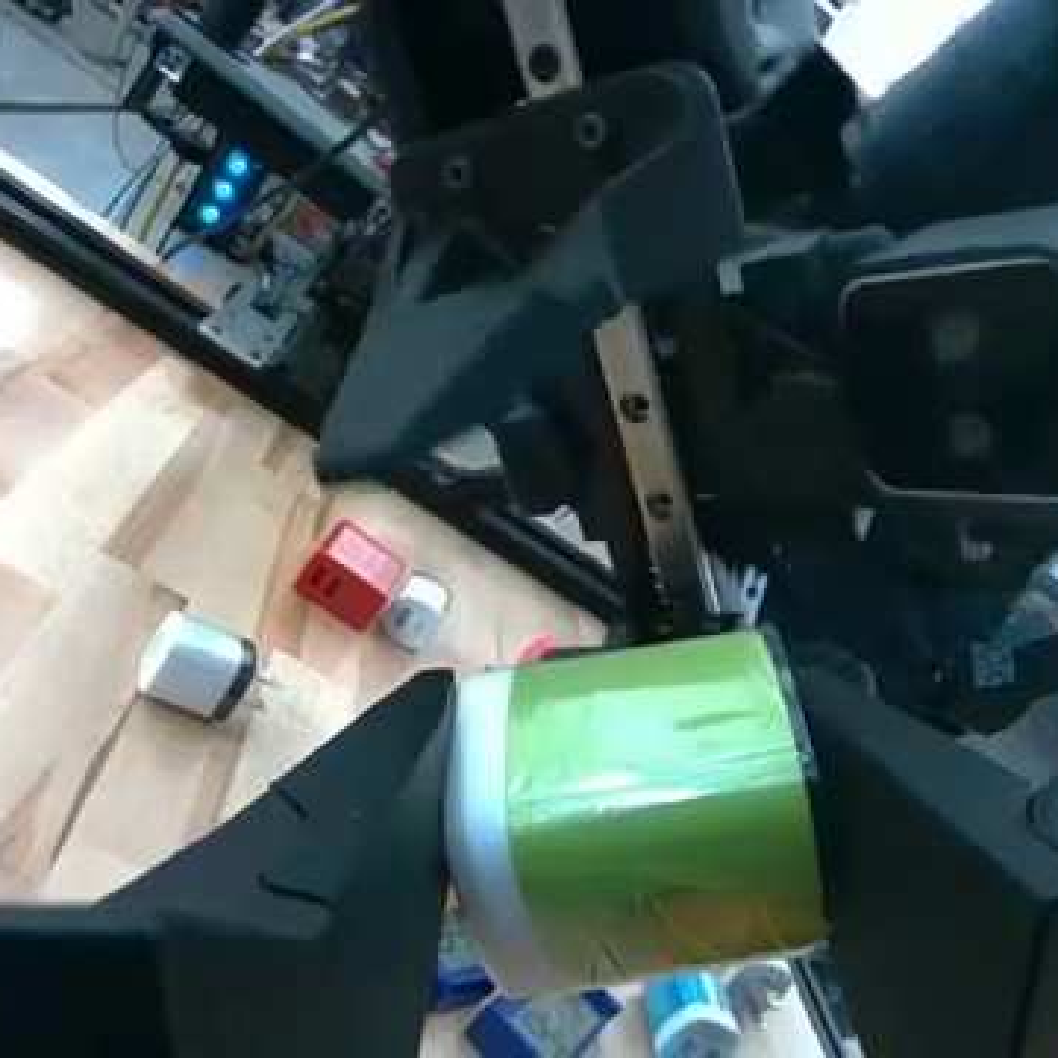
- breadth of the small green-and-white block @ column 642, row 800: 3.4 centimetres
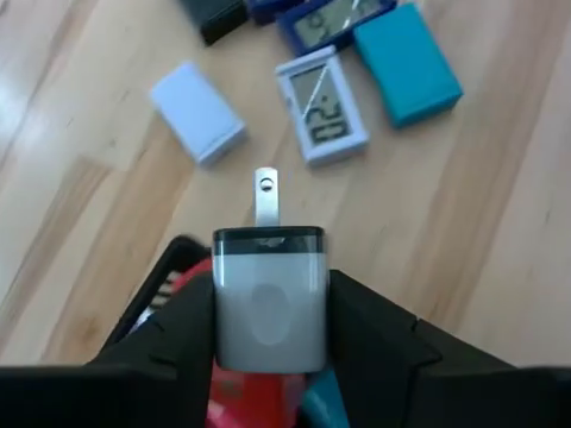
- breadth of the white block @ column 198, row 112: 3.5 centimetres
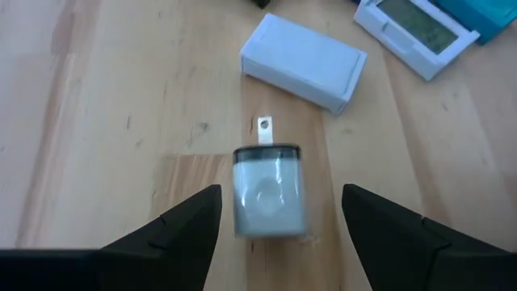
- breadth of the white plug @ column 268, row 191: 2.7 centimetres
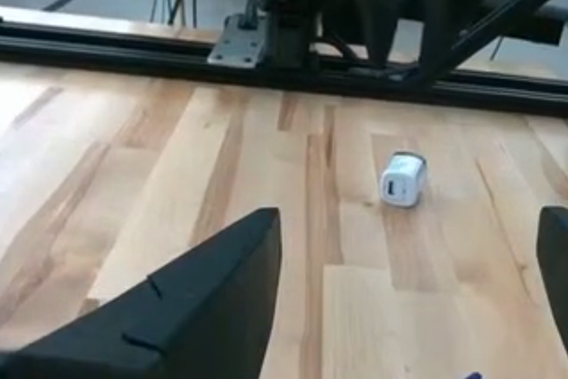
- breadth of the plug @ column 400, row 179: 3.3 centimetres
